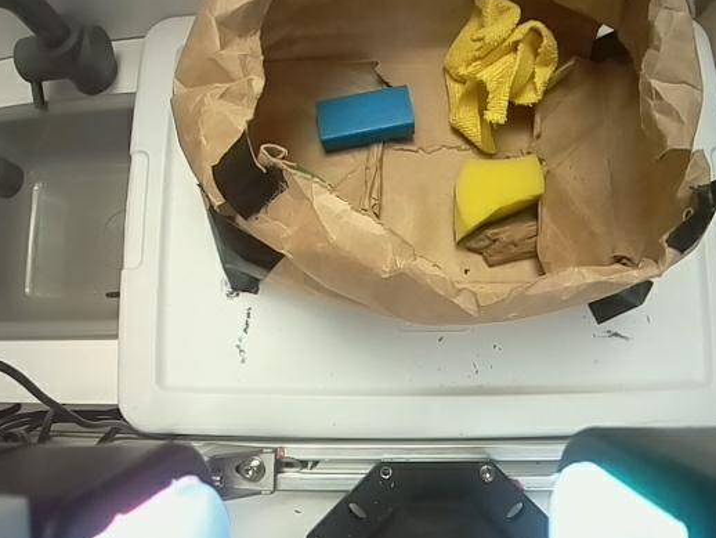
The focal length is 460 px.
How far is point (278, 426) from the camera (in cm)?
28.2
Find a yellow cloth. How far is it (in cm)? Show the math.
Pixel: (501, 61)
Edges: (464, 135), (519, 25)
Apparent size = sqrt((519 - 464)**2 + (135 - 25)**2) = 123 px
Real size ~ 6.9 cm
Depth = focal length * real size / apparent size = 460 * 6.9 / 123 = 25.8 cm
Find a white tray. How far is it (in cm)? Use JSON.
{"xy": [277, 363], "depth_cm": 28.8}
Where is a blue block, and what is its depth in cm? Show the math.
Pixel: (366, 118)
Edges: (318, 127), (412, 110)
Apparent size = sqrt((412 - 318)**2 + (127 - 110)**2) = 96 px
Real size ~ 6.0 cm
Depth = focal length * real size / apparent size = 460 * 6.0 / 96 = 28.8 cm
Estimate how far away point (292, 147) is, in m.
0.298
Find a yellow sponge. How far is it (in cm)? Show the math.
Pixel: (495, 187)
Edges: (455, 205), (539, 163)
Apparent size = sqrt((539 - 455)**2 + (205 - 163)**2) = 94 px
Real size ~ 5.5 cm
Depth = focal length * real size / apparent size = 460 * 5.5 / 94 = 26.9 cm
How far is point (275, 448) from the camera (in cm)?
27.8
